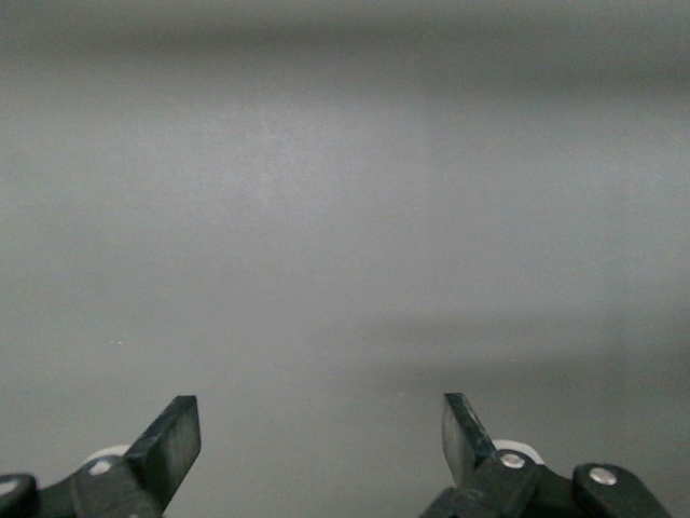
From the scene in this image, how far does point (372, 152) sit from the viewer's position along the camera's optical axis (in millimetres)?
538

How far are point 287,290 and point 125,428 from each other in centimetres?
30.8

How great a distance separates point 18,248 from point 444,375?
23.78 inches

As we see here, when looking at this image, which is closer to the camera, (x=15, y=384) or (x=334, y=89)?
(x=334, y=89)

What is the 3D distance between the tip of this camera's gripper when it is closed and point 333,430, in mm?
448

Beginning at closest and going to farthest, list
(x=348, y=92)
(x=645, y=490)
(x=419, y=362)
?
(x=645, y=490), (x=348, y=92), (x=419, y=362)

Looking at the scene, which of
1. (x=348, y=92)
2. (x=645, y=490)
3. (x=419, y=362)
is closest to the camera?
(x=645, y=490)

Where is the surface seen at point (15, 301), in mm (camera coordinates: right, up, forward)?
(-459, -52, 571)

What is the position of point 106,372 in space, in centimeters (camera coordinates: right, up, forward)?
(-33.8, -15.2, 57.9)

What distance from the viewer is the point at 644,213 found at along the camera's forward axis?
1.760 ft

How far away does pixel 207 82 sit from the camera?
53.4 centimetres

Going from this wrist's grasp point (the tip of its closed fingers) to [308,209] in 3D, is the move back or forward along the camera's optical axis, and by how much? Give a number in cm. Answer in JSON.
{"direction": "forward", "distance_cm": 38.3}

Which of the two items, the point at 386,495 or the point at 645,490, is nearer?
the point at 645,490

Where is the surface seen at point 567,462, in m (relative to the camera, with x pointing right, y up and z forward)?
(0.305, -0.276, 0.576)

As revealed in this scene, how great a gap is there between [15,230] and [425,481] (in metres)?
0.661

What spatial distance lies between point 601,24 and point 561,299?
0.348 m

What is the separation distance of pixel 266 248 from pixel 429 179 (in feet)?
0.758

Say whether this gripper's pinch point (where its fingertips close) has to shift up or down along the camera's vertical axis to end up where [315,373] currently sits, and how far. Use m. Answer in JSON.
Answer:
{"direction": "down", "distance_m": 0.088}

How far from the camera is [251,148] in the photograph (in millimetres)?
541

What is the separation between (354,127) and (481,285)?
0.264 m

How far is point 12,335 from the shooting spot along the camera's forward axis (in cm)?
57.7

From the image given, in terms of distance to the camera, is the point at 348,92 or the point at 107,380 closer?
the point at 348,92

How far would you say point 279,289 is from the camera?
560 millimetres

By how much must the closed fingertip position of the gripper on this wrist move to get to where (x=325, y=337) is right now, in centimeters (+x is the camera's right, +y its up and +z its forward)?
(-2.1, -3.7, 40.1)

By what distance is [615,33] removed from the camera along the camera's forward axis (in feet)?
1.688

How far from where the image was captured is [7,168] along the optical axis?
1.812 feet

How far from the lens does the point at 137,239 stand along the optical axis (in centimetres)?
55.8
